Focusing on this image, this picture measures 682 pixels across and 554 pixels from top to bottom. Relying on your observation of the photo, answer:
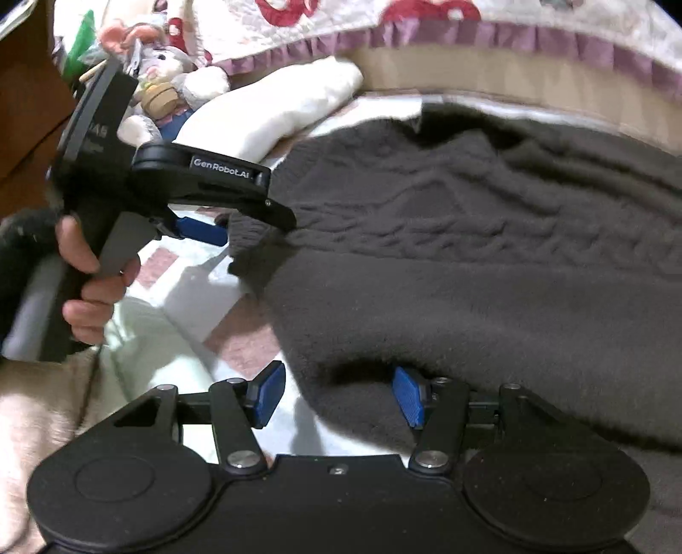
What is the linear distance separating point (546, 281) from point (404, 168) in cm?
18.1

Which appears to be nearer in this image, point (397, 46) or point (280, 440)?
point (280, 440)

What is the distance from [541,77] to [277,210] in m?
0.442

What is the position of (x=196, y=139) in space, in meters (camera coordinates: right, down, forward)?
(-0.236, -0.259, 0.449)

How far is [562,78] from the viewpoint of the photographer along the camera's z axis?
11.57 inches

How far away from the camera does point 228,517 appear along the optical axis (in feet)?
0.135

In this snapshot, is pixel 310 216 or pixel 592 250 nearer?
pixel 592 250

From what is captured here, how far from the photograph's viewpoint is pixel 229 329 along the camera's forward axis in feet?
0.824

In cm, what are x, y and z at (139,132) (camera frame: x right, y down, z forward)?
(-46.2, -37.8, 56.6)

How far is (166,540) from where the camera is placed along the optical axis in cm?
3.3

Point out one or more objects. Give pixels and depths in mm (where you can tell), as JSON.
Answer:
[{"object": "pale green cloth", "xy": [162, 341]}, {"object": "sweater", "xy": [469, 256], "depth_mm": 214}]

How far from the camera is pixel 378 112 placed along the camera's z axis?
45.6cm

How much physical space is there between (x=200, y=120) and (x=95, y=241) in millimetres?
464

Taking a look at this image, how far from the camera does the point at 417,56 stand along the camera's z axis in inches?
16.64

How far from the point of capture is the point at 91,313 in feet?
0.514

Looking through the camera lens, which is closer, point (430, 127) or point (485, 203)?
point (485, 203)

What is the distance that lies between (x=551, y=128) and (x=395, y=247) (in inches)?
9.45

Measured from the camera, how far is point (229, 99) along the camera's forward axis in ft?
1.643
